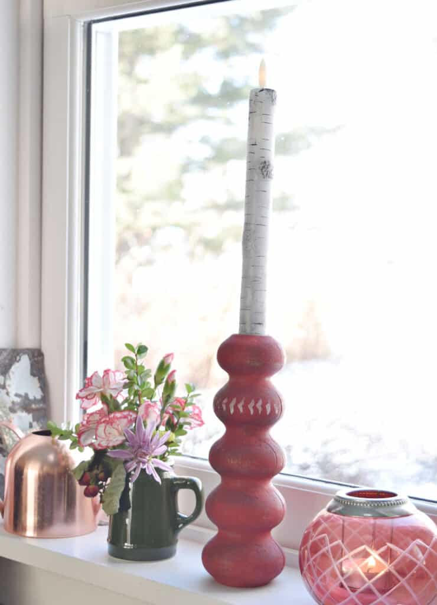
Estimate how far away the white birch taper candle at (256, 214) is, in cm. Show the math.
Opposite edges: (263, 59), (251, 335)
Real span ≈ 30.2 cm
Span in pixels = √((263 - 251)² + (335 - 59)²) = 276 px
Focal length ≈ 780 px
Depth = focal length · real span / span in pixels = 780 · 30.2 / 276 = 85.3 cm
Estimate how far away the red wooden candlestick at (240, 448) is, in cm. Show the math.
Opposite edges: (249, 335), (241, 587)
Real span ≈ 27.4 cm
Span in pixels = √((249 - 241)² + (587 - 335)²) = 252 px
Depth = focal length · real span / span in pixels = 780 · 27.4 / 252 = 84.8 cm
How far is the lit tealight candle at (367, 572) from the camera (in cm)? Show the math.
Opposite edges: (341, 570), (387, 570)
Real span ≈ 4.3 cm
Span in pixels = 387 - 341 = 46 px
Depth = focal length · real span / span in pixels = 780 · 4.3 / 46 = 72.9 cm
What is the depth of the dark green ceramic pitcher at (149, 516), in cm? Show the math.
Opposite edges: (109, 517), (198, 517)
Real span ≈ 10.5 cm
Span in pixels = 198 - 109 = 89 px
Depth = focal length · real span / span in pixels = 780 · 10.5 / 89 = 92.0 cm
